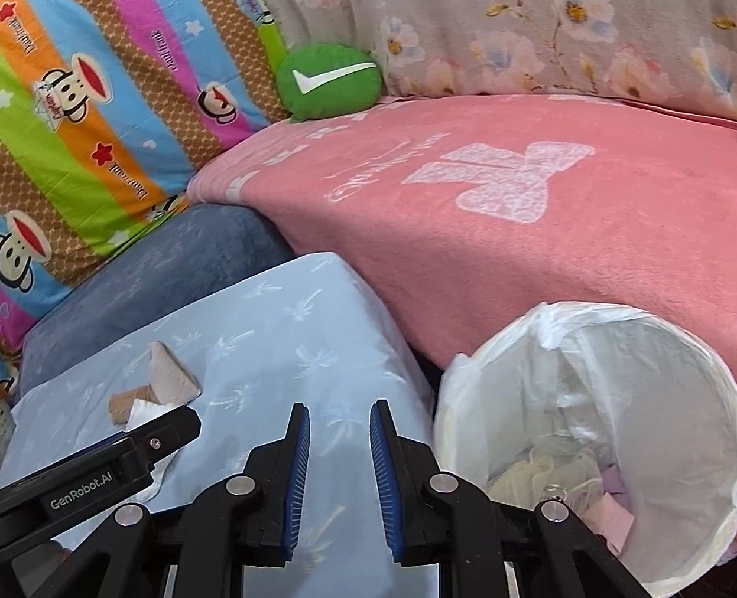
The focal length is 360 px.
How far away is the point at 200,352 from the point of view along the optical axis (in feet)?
1.30

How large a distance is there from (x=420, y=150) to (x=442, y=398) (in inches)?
18.74

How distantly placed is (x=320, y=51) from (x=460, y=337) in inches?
43.70

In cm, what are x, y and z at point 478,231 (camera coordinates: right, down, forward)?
(11.4, -7.0, 36.4)

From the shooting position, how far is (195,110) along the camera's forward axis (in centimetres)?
90.3

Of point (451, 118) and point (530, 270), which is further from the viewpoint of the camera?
point (451, 118)

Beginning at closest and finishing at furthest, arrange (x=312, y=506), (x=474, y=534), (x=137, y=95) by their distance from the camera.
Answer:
(x=474, y=534) → (x=312, y=506) → (x=137, y=95)

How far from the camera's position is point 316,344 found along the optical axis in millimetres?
354

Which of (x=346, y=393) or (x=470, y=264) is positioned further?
(x=470, y=264)

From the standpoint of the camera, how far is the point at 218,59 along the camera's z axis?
0.89 metres

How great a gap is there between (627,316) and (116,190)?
1.11 meters

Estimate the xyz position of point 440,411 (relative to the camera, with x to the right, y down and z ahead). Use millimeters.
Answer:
(50, 76, 240)

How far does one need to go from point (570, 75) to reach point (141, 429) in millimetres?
1010

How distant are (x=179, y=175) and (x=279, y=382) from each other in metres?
0.92

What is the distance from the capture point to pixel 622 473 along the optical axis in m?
0.31

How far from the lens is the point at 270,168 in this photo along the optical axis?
0.76 m

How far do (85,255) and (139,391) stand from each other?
733 mm

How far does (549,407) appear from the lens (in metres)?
0.33

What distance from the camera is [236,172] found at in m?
0.85

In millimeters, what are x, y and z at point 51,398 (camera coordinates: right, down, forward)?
(-532, 157, 428)

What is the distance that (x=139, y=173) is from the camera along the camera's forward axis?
2.775 feet

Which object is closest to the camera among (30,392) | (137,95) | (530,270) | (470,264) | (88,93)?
(530,270)

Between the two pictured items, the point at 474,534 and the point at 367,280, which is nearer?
the point at 474,534
